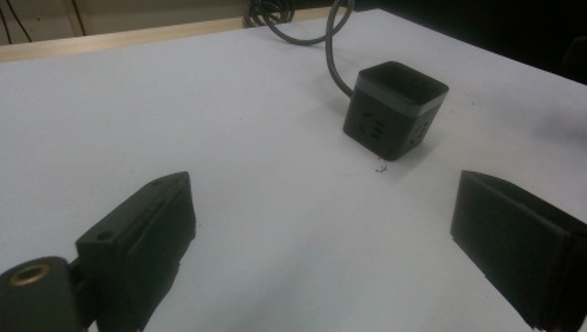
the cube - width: 7 centimeters
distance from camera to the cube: 23 centimeters
